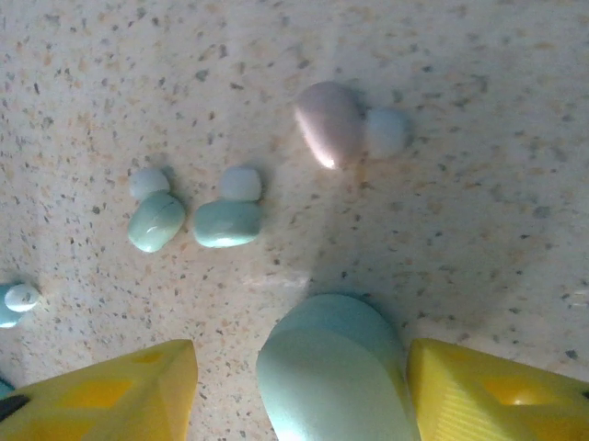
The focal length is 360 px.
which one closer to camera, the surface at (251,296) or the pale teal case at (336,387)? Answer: The pale teal case at (336,387)
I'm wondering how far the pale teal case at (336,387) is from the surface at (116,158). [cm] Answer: 10.5 centimetres
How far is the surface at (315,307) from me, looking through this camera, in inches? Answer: 3.7 inches
